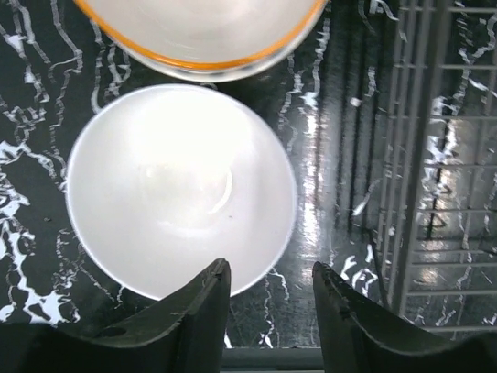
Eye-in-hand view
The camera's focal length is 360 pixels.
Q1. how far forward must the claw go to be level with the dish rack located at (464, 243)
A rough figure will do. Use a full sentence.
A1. Counting only the direction the gripper points, the dish rack located at (464, 243) is ahead of the jaw tips by 0.09 m.

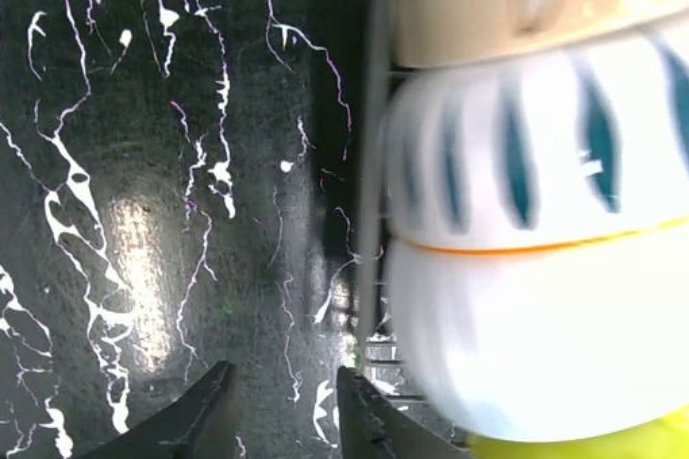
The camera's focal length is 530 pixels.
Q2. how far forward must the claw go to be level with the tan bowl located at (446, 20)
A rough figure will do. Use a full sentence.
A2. Counting only the direction the gripper points, the tan bowl located at (446, 20) is ahead of the jaw tips by 0.06 m.

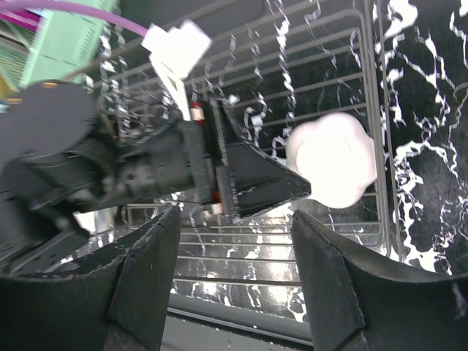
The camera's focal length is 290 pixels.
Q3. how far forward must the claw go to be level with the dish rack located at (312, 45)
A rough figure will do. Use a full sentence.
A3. Counting only the direction the gripper points, the dish rack located at (312, 45) is ahead of the jaw tips by 0.25 m.

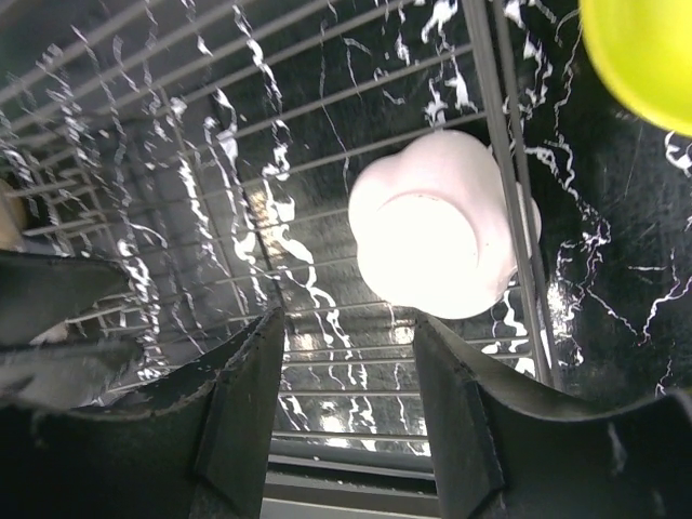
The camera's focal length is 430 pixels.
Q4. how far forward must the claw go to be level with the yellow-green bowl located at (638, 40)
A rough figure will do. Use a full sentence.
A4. Counting only the direction the gripper points, the yellow-green bowl located at (638, 40) is ahead of the jaw tips by 0.08 m.

